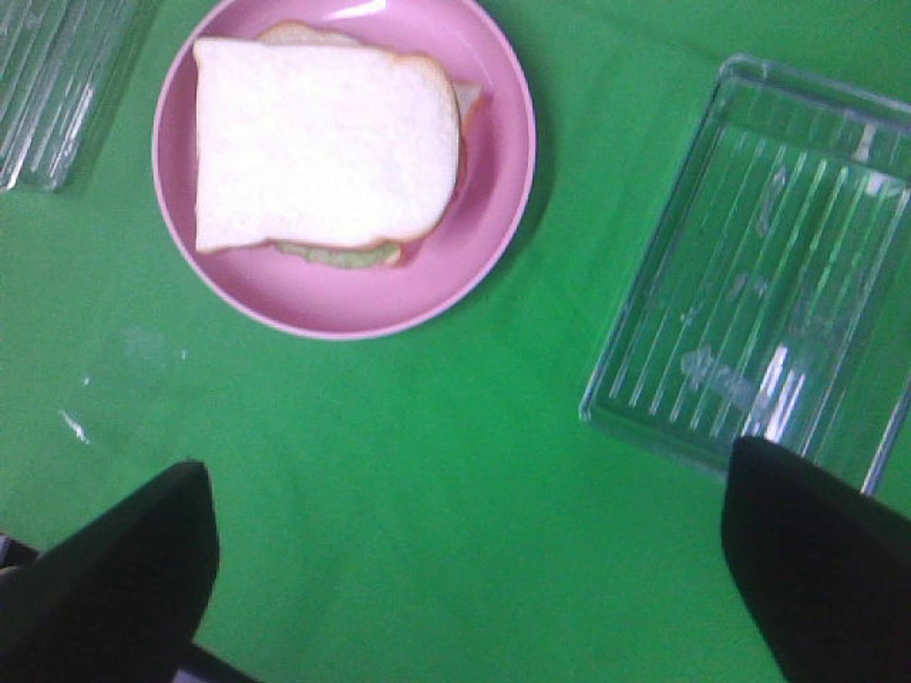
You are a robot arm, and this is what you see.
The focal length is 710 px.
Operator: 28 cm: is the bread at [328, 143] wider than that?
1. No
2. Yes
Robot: 1
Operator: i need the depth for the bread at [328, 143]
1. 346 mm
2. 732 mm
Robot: 1
